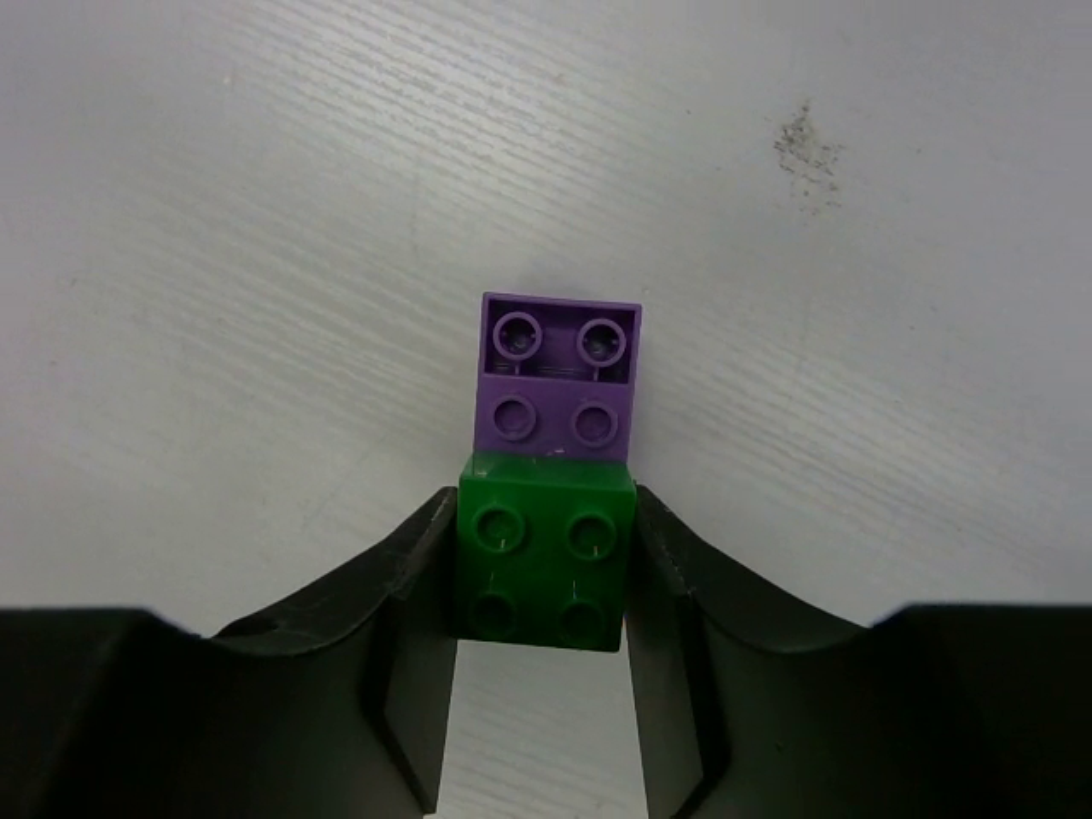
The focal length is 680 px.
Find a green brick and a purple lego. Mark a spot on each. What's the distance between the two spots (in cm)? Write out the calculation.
Green brick: pixel (543, 521), depth ≈ 12.0 cm
Purple lego: pixel (558, 357), depth ≈ 13.5 cm
Difference across the image ≈ 3.0 cm
Depth difference = 13.5 - 12.0 = 1.5 cm
Distance = √(difference across the image² + depth difference²) = √(3.0² + 1.5²) = 3.4 cm
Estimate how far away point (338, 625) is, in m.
0.074
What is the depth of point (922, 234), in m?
0.154
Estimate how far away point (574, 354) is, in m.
0.135
